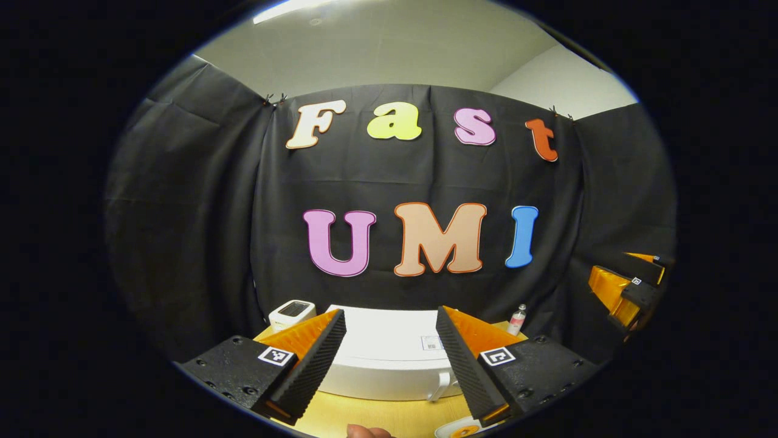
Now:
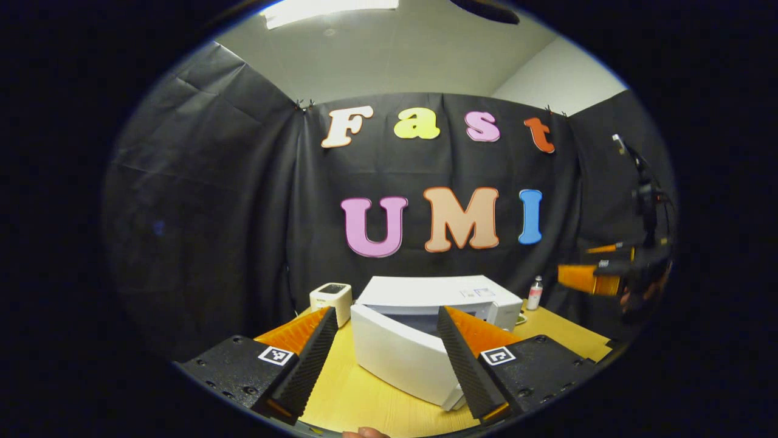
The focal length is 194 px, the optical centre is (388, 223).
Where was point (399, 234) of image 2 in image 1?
[365, 254]
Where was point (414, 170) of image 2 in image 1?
[387, 179]
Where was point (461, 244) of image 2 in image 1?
[436, 269]
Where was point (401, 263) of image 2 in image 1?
[368, 284]
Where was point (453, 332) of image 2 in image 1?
on the gripper
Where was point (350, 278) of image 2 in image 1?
[315, 297]
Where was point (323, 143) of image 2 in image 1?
[288, 144]
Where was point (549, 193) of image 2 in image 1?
[546, 209]
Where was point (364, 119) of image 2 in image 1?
[335, 115]
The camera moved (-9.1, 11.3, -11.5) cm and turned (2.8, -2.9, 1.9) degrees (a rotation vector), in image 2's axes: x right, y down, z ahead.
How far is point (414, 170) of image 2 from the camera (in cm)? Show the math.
Match in image 1: (387, 179)
Lens distortion: too large to triangulate
Estimated depth ≈ 84.3 cm
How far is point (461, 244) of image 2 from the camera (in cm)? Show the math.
Match in image 1: (436, 269)
Lens distortion: too large to triangulate
Estimated depth ≈ 78.2 cm
